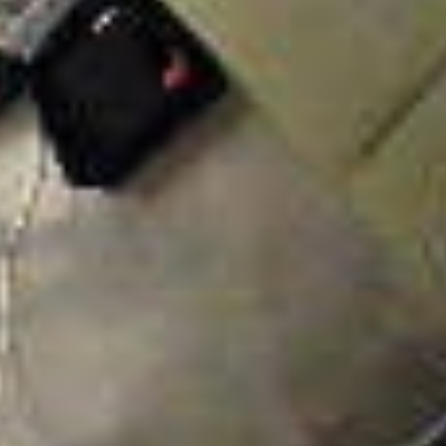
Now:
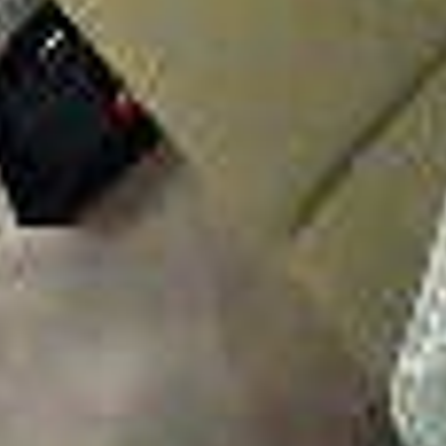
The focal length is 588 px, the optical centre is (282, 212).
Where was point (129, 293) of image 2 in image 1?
[168, 254]
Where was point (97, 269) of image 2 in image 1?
[136, 233]
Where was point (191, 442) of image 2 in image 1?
[225, 389]
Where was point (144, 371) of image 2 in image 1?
[182, 327]
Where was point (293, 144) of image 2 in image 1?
[361, 90]
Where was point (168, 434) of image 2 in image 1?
[203, 383]
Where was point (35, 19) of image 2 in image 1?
out of view
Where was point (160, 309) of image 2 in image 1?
[200, 265]
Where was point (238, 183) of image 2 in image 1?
[312, 123]
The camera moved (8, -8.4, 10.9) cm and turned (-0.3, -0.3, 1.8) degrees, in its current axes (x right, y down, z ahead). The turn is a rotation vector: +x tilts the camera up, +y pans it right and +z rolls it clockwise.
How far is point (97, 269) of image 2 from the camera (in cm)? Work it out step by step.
Same point in image 1: (136, 233)
Lens distortion: too large to triangulate
Depth by eye ≈ 128.9 cm
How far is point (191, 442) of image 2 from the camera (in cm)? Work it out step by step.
Same point in image 1: (225, 389)
Lens distortion: too large to triangulate
Depth by eye ≈ 115.4 cm
